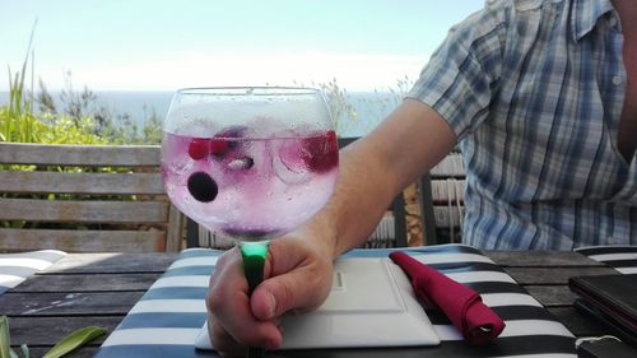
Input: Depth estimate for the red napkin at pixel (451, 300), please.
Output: The depth is 84.6 centimetres.
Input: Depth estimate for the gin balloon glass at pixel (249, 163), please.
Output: The depth is 67.5 centimetres.
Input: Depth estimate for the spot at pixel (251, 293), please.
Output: The depth is 72.4 centimetres.
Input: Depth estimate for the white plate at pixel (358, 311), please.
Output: The depth is 84.1 centimetres.
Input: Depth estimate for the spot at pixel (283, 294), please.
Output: The depth is 74.6 centimetres.
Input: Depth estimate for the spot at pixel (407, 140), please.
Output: The depth is 121.7 centimetres.
